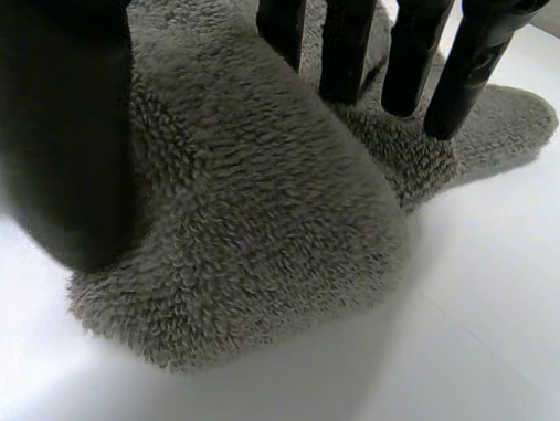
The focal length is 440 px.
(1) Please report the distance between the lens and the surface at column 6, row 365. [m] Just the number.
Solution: 0.164
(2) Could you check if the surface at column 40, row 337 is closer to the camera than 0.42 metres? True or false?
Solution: true
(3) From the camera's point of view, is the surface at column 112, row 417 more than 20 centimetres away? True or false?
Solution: false
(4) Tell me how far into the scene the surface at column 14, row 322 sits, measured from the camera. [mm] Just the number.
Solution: 174
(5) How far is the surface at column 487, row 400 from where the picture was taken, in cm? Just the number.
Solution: 19.7
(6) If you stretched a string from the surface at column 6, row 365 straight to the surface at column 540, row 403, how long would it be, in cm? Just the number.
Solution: 23.5
